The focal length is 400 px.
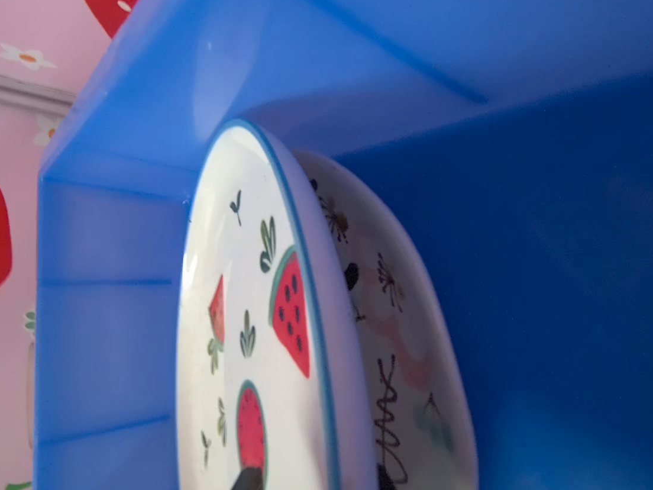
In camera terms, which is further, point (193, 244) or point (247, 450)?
point (193, 244)

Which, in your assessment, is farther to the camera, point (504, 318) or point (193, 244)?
point (193, 244)

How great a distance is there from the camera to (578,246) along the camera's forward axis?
0.107 meters

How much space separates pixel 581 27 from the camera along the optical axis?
7.8 cm

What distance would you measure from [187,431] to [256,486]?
158 millimetres

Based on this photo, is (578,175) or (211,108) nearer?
(578,175)

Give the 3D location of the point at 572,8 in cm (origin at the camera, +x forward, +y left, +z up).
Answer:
(7.3, -4.3, 3.8)

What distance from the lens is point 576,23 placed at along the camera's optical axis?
0.077 meters

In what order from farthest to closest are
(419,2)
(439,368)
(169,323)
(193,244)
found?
(169,323)
(193,244)
(439,368)
(419,2)

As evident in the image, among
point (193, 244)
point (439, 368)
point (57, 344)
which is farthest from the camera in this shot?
point (57, 344)

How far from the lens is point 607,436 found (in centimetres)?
9.9

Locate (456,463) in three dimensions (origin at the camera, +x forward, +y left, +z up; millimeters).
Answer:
(104, -34, -54)

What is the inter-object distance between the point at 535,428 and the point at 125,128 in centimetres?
16.7

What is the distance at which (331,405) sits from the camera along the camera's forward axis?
68mm

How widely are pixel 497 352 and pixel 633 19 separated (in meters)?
0.082

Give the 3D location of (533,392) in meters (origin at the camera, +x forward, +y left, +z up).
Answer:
(0.113, -0.058, -0.039)

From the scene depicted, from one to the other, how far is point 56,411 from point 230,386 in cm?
16.1

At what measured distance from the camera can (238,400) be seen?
14.6 cm

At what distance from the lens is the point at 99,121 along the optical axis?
14.4 cm

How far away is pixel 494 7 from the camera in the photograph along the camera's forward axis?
0.240ft

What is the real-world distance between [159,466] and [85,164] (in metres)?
0.202

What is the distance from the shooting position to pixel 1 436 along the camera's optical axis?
56.7 cm

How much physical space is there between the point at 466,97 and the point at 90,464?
29.3 cm
